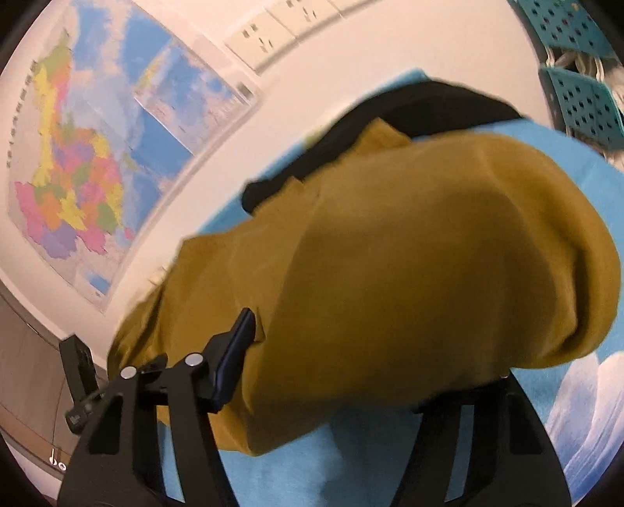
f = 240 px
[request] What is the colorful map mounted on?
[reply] The white wall
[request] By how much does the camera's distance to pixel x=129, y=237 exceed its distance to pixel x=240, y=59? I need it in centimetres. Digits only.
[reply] 18.8
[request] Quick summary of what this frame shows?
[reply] A tilted wide-angle view of black gripper fingers at a piece of brown cloth on a blue surface, with a black cloth behind it and a colorful map and outlets on a white wall.
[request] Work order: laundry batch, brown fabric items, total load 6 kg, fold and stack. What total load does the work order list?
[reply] The work order lists a total load of 6 kg.
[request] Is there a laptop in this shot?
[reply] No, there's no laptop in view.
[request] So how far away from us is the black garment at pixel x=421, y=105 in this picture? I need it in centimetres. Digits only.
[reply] 22.7
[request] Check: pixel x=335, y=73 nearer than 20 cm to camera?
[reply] no
